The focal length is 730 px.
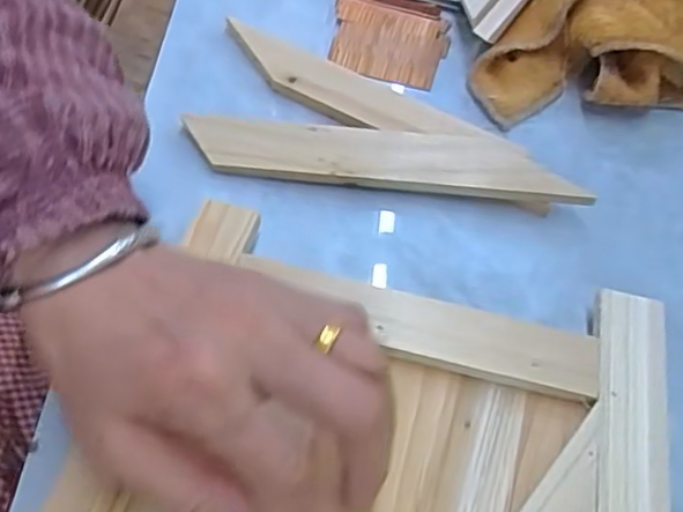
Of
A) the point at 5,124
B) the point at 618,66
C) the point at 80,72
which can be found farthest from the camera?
the point at 618,66

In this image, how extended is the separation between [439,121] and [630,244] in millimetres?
111

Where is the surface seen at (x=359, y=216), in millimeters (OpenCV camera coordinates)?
(9, -19, 355)

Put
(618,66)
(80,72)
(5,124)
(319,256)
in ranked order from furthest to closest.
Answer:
1. (618,66)
2. (319,256)
3. (80,72)
4. (5,124)

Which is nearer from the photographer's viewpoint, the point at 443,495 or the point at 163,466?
the point at 163,466

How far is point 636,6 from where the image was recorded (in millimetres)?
385

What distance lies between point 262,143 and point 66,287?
0.152m

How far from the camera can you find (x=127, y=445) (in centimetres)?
22.7

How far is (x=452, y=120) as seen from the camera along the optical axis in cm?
37.4

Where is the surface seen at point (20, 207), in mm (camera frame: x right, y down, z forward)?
(-100, -15, 229)

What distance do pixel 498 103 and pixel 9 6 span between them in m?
0.248

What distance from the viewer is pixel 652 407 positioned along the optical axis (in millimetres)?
294

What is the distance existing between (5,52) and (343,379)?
5.67 inches

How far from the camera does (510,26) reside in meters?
0.398

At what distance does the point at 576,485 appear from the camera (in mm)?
273

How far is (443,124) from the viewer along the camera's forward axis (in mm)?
372

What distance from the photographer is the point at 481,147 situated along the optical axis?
1.179 feet

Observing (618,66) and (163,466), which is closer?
(163,466)

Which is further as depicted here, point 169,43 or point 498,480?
point 169,43

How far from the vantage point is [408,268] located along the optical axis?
0.342 meters

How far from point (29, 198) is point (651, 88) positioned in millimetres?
305

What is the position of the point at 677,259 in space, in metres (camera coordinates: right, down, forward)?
(0.160, 0.002, 0.349)

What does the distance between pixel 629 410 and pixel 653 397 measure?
1.5cm
